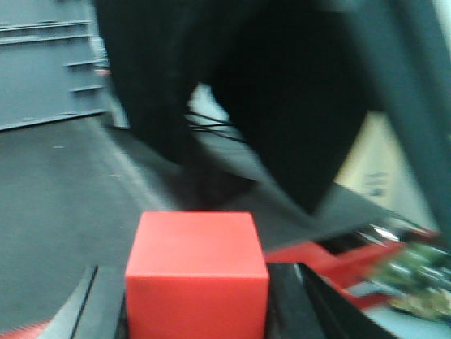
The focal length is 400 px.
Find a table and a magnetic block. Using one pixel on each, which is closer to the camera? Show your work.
Table: at (29, 244), depth ≈ 56.3 cm
Magnetic block: at (197, 302), depth ≈ 9.3 cm
Compare the depths: 9.3 < 56.3
Closer: magnetic block
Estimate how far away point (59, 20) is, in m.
1.180
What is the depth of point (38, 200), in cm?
68.6
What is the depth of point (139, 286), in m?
0.093
